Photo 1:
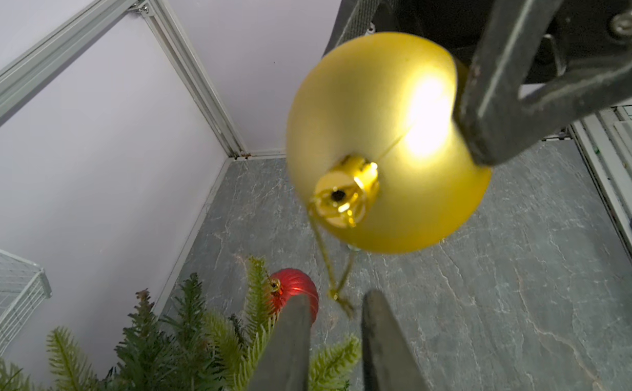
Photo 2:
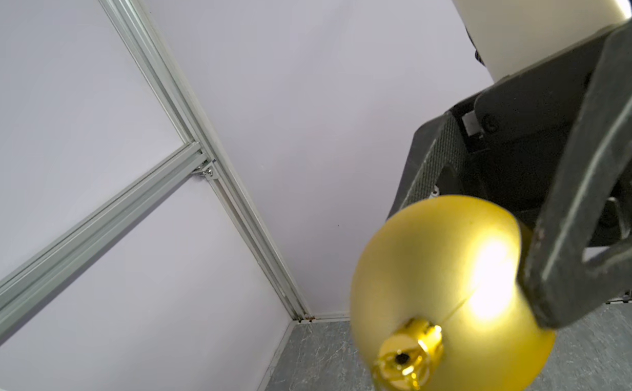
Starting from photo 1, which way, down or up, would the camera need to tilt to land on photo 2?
up

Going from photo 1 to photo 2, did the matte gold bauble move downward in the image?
yes

